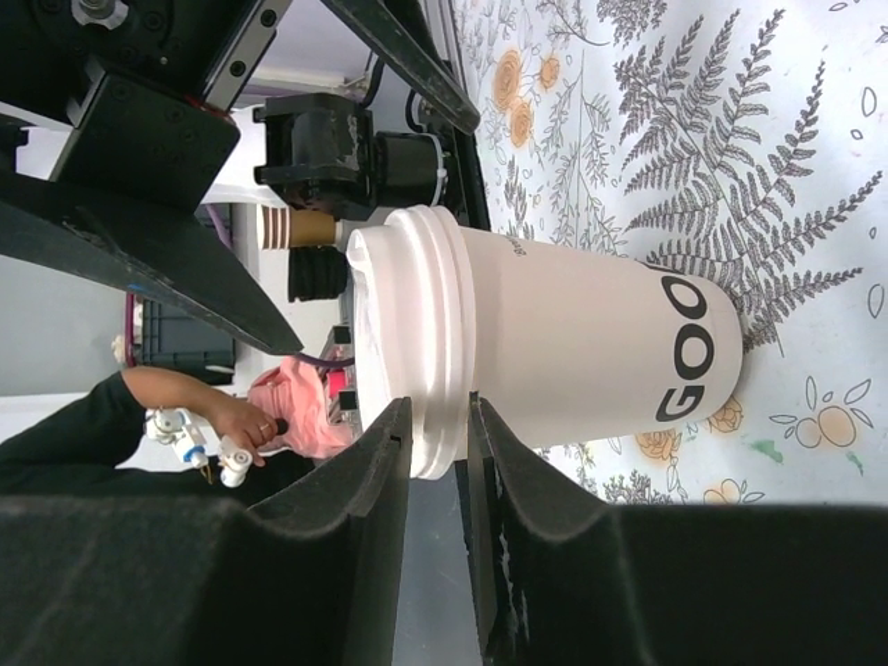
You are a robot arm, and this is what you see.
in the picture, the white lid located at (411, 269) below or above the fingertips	above
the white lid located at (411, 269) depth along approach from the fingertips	4 centimetres
